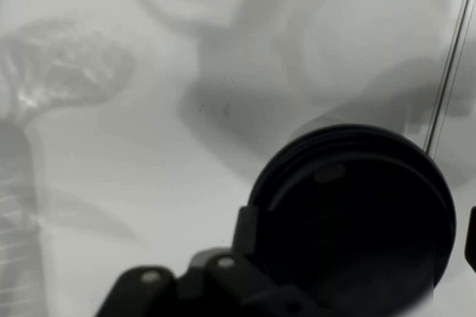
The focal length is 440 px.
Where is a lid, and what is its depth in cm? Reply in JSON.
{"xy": [352, 200], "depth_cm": 15.3}
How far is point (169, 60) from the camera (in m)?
0.24
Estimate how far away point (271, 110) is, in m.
0.25
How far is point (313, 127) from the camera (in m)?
0.25
